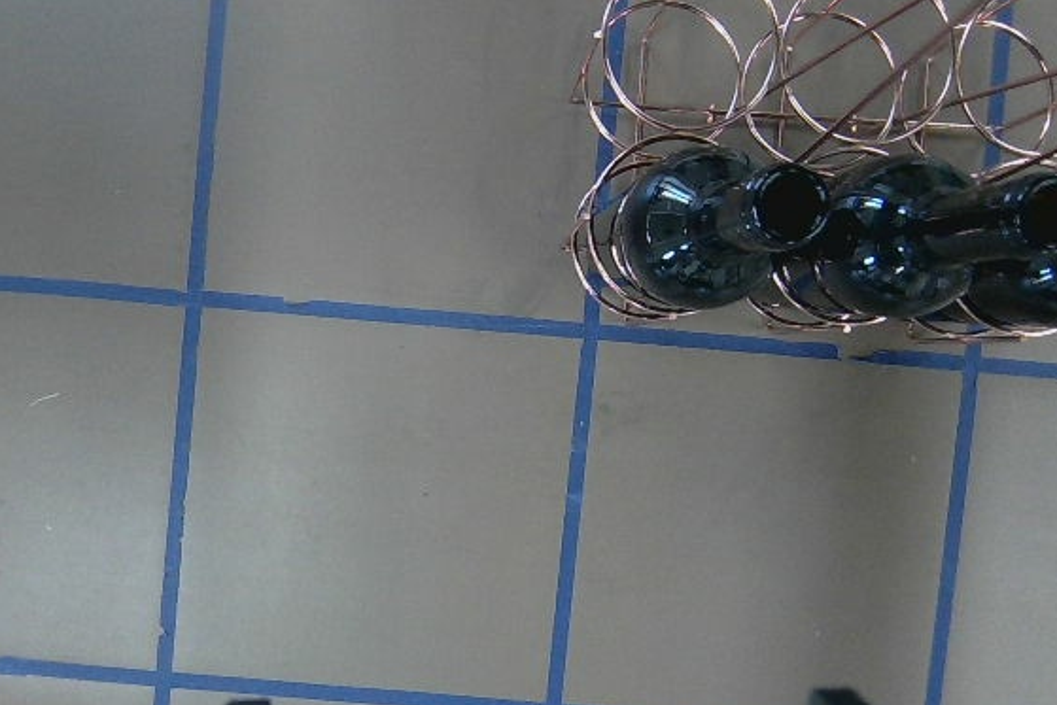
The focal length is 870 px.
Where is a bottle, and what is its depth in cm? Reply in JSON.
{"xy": [702, 220], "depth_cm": 34.1}
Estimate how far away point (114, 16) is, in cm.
52.7
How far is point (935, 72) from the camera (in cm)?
53.3
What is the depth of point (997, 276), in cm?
38.9
